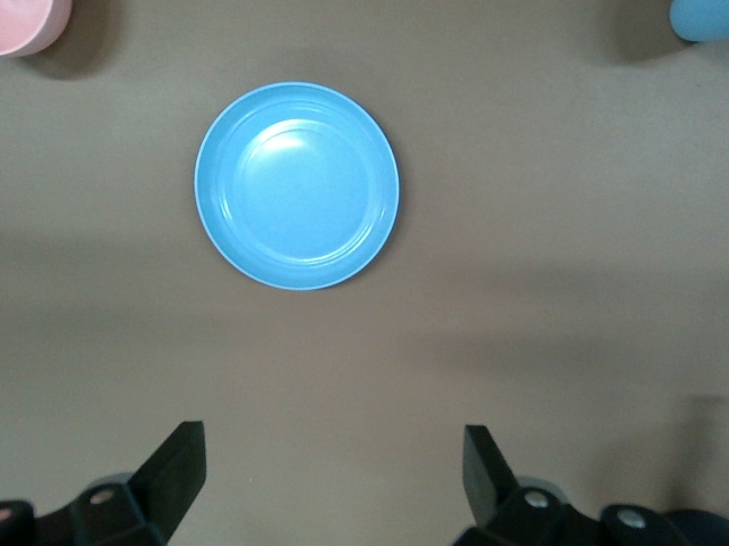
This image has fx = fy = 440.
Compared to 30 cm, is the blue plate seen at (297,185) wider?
Nope.
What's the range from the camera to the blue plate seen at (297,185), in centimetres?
About 44.2 cm.
